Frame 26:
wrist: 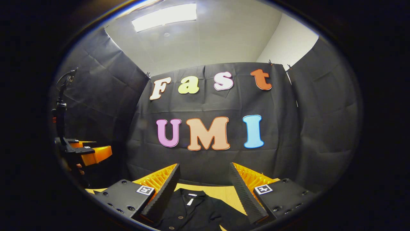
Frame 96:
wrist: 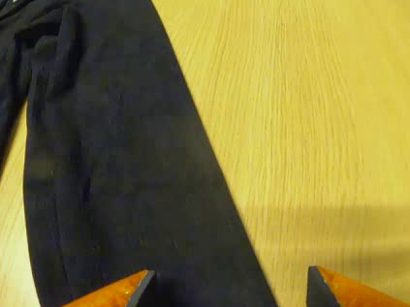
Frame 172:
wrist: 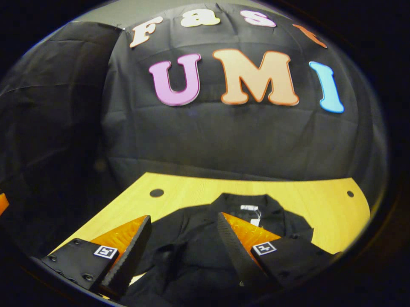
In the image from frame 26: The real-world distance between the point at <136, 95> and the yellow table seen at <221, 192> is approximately 1.40 m.
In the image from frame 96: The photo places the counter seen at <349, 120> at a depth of 0.24 m.
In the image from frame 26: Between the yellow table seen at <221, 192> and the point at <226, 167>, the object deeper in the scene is the point at <226, 167>.
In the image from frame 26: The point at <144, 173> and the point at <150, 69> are 2.62 m apart.
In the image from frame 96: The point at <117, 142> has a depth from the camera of 0.22 m.
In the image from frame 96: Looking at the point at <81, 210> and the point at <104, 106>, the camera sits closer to the point at <81, 210>.
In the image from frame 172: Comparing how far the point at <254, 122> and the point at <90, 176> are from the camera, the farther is the point at <90, 176>.
